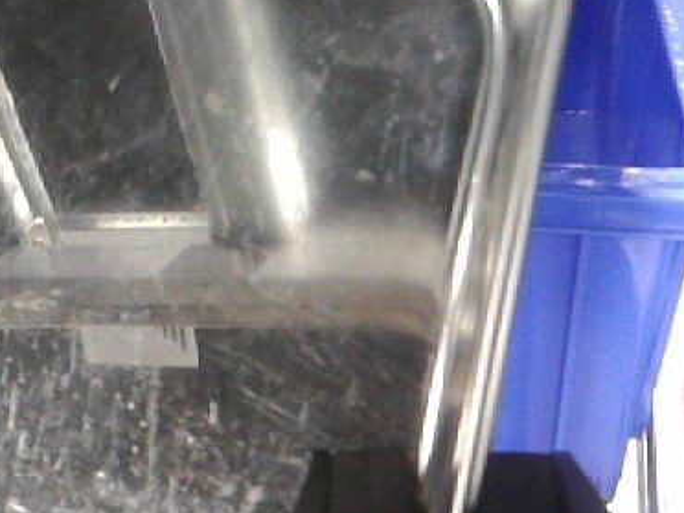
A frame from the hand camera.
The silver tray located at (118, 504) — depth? roughly 19.4 cm
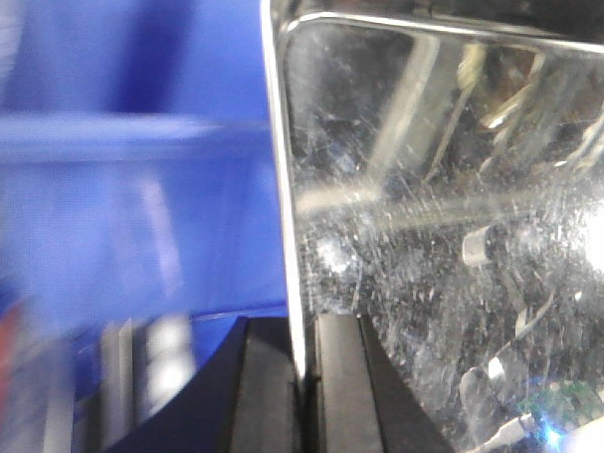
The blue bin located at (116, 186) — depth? roughly 27.5 cm
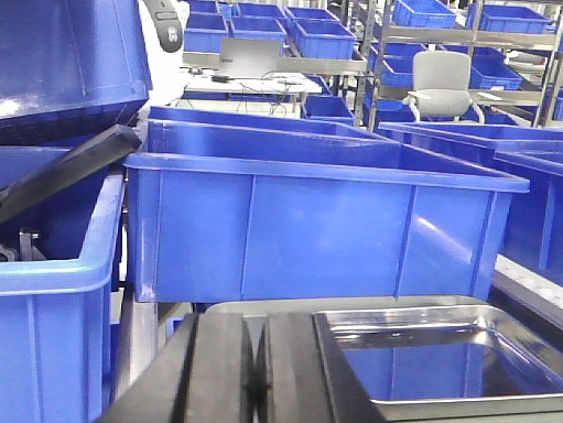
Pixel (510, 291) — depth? roughly 73.1 cm
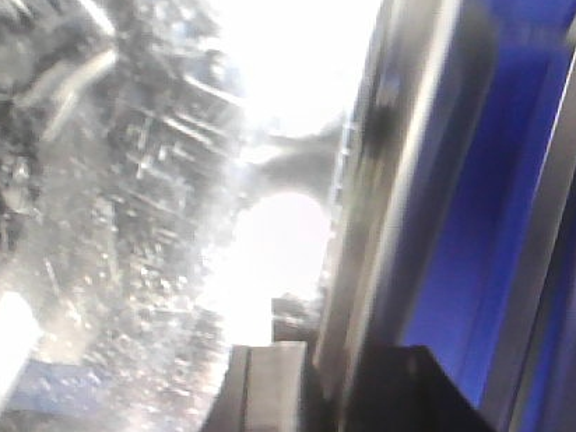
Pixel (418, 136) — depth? roughly 12.5 cm
